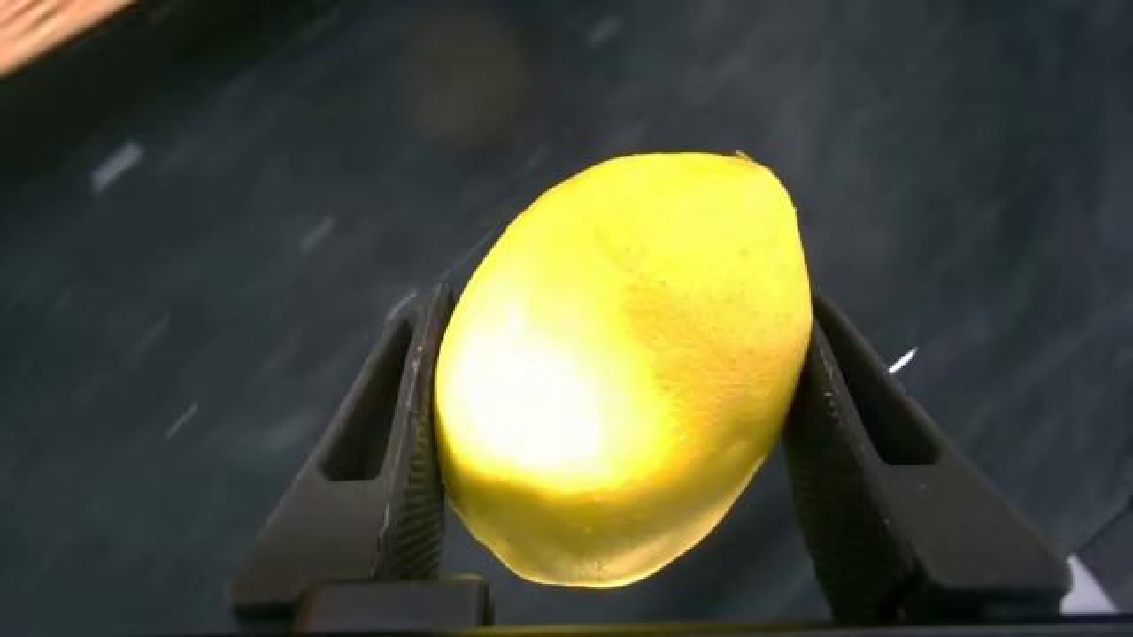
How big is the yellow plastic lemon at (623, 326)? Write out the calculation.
Physical size ≈ 7.1 cm
Edge pixels: (623, 158), (623, 584)
Size in the image = 584 - 158 = 426 px
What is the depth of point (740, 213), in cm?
9.1
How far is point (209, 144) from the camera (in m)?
0.173
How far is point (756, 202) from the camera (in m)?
0.093
